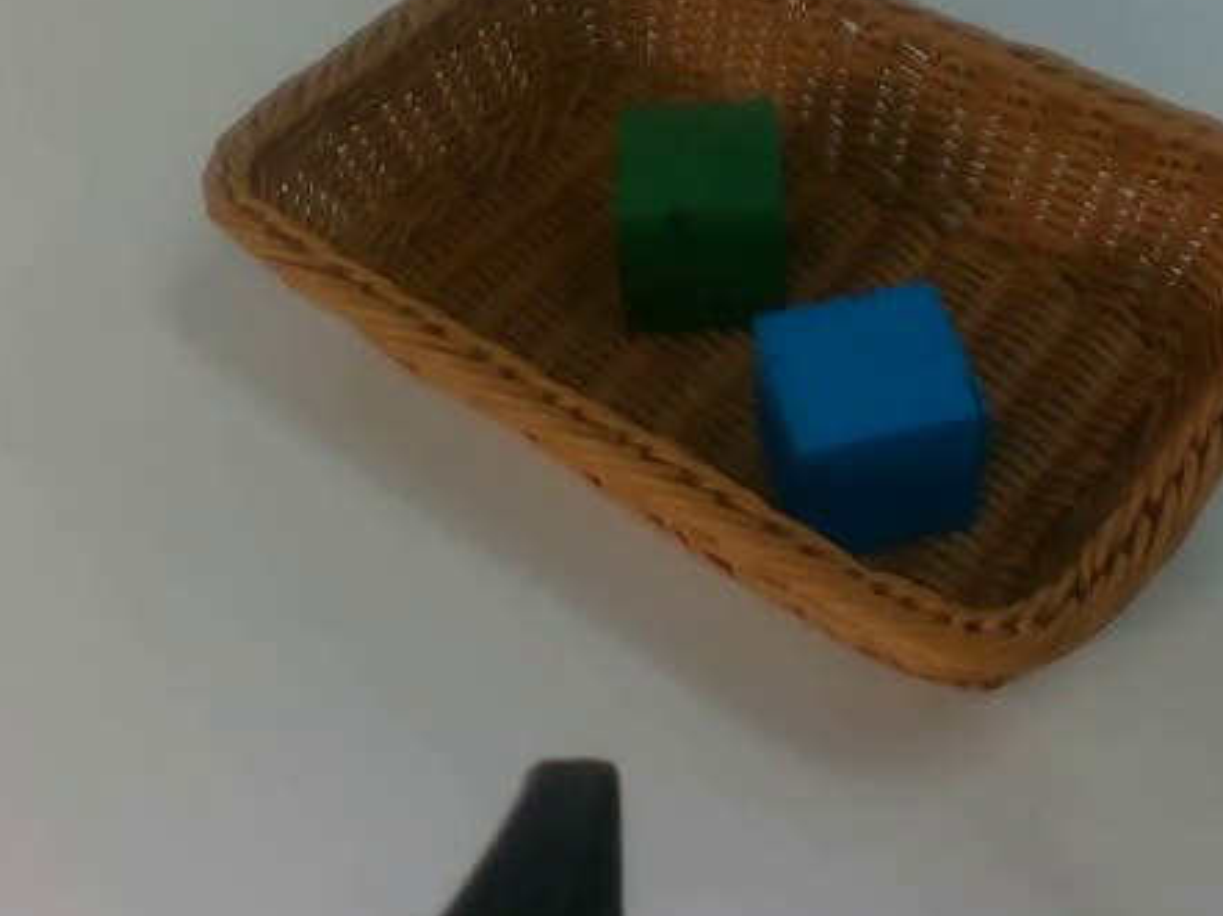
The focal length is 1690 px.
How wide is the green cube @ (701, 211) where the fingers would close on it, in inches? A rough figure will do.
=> 2 inches.
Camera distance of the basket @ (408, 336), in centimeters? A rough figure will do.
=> 45 centimeters.
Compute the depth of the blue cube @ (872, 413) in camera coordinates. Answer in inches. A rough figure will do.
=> 17 inches.
